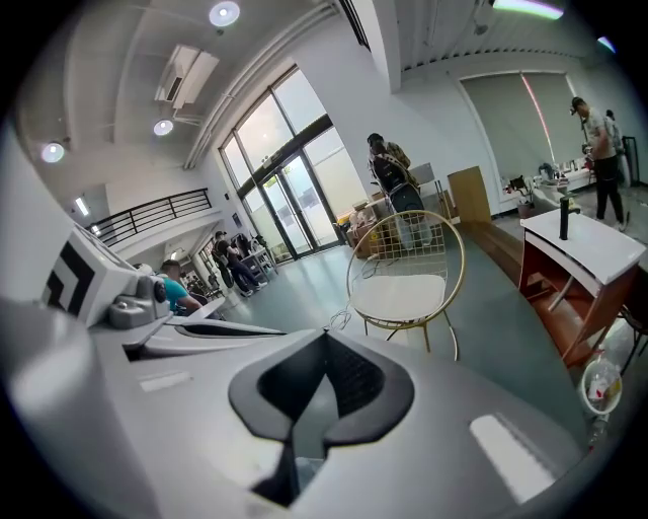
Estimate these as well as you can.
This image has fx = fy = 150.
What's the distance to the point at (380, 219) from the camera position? 2.4 m.
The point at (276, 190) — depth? 3.7 m.
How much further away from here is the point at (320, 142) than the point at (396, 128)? 0.9 m.
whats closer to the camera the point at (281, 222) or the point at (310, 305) The point at (310, 305).
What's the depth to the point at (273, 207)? 4.0 m.
